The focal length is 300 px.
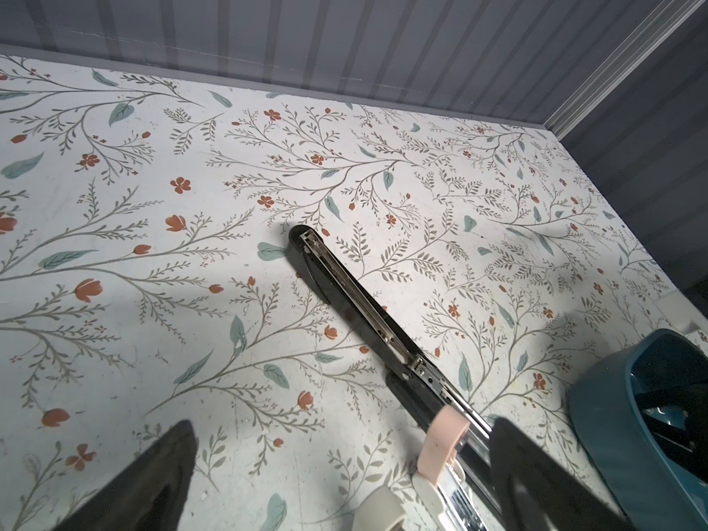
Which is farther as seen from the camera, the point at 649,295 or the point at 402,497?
the point at 649,295

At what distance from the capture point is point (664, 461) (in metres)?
0.23

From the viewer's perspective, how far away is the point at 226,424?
191 mm

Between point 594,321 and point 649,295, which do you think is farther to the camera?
point 649,295

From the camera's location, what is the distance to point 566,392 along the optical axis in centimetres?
31.5

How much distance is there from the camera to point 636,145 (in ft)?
1.96

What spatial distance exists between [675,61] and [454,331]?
653mm

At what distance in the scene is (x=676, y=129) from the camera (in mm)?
550

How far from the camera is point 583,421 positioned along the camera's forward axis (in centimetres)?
28.2

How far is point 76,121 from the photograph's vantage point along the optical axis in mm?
252

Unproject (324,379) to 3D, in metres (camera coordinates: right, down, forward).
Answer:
(-0.023, 0.082, 0.228)

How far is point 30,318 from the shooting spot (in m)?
0.18

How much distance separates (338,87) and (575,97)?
0.54 metres

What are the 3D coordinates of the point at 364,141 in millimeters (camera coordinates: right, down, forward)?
(13, -153, 394)

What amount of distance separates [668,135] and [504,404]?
0.61 metres

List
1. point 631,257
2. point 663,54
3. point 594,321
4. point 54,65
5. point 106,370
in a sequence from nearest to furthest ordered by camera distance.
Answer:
point 106,370 < point 54,65 < point 594,321 < point 631,257 < point 663,54

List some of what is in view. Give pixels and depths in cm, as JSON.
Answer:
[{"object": "tray", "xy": [606, 413], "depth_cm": 26.2}, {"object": "stapler", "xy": [353, 298], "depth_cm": 24.0}]

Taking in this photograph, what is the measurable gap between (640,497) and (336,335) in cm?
27.4
